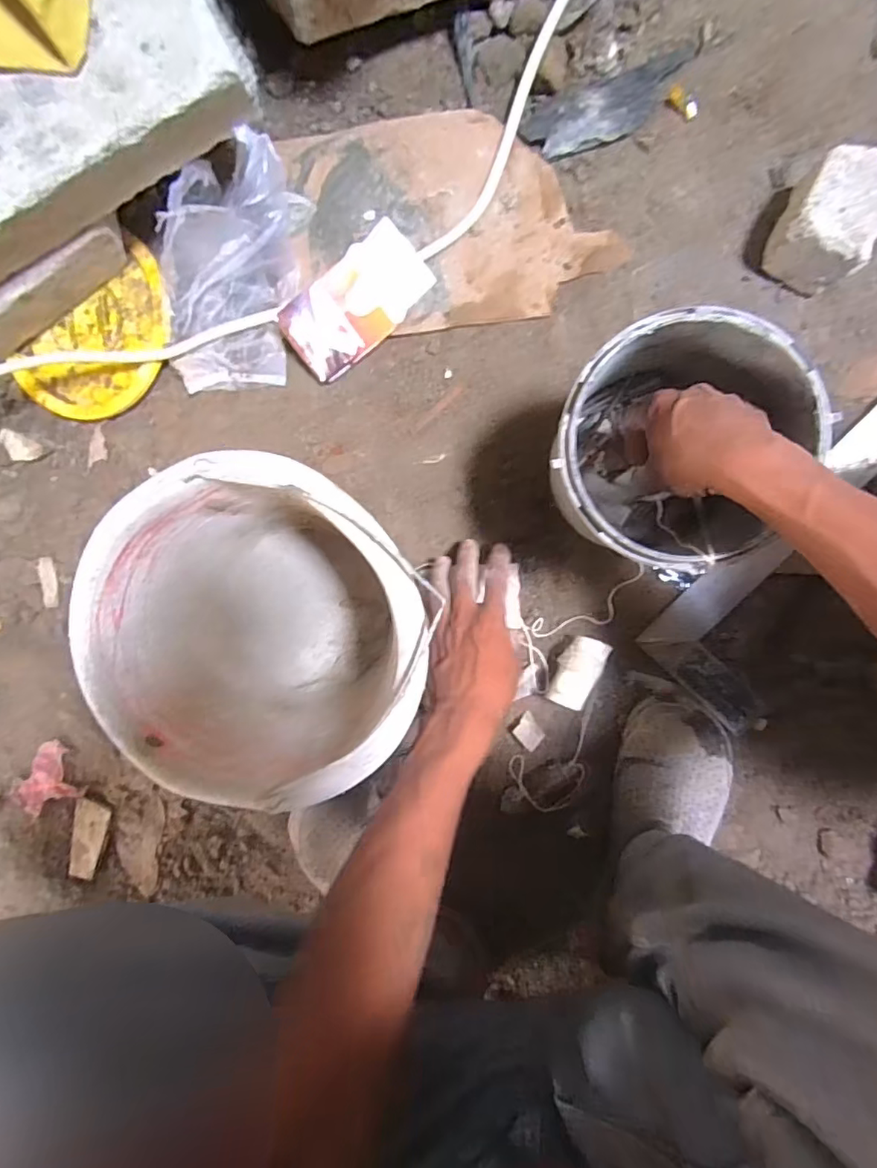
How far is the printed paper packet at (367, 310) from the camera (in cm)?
50.8
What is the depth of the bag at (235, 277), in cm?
49.2
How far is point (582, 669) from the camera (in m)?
0.492
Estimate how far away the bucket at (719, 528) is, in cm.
42.5
